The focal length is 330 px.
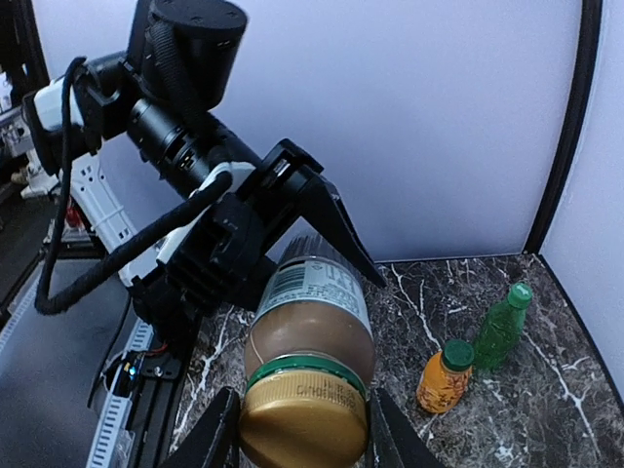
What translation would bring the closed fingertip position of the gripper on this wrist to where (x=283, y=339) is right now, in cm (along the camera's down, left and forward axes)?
(-1.6, 0.7, 1.7)

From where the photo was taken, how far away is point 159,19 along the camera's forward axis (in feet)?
0.484

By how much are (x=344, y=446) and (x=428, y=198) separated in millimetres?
594

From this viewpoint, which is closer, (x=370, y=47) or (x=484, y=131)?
(x=370, y=47)

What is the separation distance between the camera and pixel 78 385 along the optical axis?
442mm

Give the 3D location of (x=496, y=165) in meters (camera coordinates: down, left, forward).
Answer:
(-0.135, -0.376, 0.564)

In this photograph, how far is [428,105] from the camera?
50.4cm

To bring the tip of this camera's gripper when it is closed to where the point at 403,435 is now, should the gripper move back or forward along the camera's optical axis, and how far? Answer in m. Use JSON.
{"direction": "back", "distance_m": 0.028}

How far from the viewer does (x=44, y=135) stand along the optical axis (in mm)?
335

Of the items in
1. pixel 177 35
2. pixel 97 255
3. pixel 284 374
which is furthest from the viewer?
pixel 97 255

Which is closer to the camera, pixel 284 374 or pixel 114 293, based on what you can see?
pixel 284 374

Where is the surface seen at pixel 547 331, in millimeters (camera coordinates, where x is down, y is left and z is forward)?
(172, -438, 470)

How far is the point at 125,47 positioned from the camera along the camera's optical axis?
43.8cm

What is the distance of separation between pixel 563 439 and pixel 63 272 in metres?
1.045

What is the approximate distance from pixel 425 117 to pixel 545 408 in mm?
509

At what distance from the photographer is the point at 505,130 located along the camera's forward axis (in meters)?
0.521

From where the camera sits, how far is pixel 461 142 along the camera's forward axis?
541mm

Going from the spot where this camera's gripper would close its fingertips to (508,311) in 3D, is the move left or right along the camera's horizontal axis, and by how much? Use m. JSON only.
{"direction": "right", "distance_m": 0.267}

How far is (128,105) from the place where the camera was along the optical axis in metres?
0.209

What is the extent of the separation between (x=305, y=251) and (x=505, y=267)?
0.607 metres

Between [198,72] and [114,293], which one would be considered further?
[114,293]

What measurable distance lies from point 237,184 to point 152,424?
0.418 metres

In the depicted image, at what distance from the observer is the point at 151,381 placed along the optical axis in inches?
17.98

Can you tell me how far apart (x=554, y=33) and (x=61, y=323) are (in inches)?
43.18

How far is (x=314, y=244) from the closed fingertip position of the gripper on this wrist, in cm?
9.9

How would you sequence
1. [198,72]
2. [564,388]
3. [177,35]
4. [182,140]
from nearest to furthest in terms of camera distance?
[177,35]
[198,72]
[182,140]
[564,388]

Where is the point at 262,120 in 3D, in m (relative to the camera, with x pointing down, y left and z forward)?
(-0.188, 0.066, 0.526)
